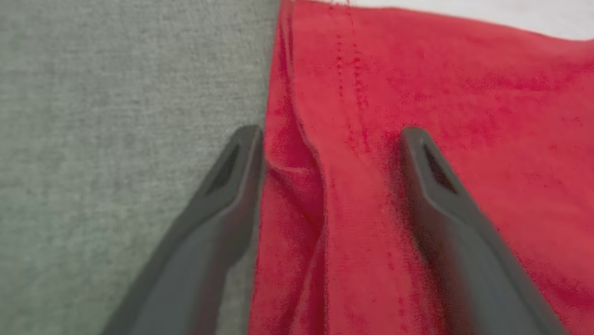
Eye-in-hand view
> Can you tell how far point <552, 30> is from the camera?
around 138 millimeters
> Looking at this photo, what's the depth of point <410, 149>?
around 95 millimeters
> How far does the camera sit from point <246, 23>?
around 114 millimeters
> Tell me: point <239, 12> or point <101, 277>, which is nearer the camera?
point <101, 277>
